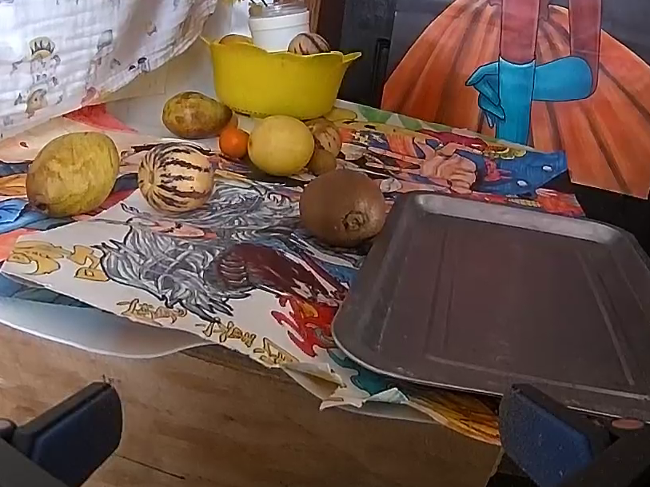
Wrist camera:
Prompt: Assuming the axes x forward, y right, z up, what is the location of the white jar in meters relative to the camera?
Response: (0.732, -0.050, 0.286)

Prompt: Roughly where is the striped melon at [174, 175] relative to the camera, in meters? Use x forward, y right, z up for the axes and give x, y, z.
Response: (0.377, -0.088, 0.045)

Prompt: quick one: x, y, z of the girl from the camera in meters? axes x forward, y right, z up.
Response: (1.059, 0.389, 0.363)

